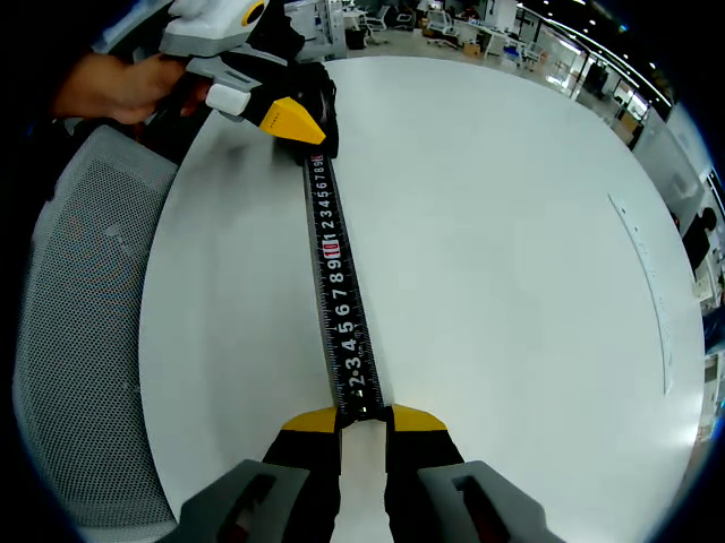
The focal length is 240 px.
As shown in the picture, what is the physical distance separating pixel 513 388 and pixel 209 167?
345 millimetres

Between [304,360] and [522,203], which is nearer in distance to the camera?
[304,360]

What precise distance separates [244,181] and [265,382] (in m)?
0.17

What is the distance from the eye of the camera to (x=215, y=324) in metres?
0.14

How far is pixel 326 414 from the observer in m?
0.09

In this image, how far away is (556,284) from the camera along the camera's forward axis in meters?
0.14

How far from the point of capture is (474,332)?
135mm

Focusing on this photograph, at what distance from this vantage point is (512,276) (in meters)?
0.14

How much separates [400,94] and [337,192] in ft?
0.65

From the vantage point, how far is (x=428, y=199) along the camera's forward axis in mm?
167

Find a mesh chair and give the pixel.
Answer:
[85, 318]

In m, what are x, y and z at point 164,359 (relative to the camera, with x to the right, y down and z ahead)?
(-0.162, 0.058, 0.137)

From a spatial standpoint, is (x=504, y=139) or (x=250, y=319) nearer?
(x=250, y=319)

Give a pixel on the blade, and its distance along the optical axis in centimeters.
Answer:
(337, 318), 12.0 centimeters

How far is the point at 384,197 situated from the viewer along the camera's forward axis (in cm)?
16.9

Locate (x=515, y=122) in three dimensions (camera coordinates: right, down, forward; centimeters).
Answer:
(19.3, -21.2, 20.8)

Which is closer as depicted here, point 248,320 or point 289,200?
point 248,320

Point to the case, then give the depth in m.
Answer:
(309, 96), 0.142 m

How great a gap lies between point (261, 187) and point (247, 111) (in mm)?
71

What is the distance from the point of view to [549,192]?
169 mm
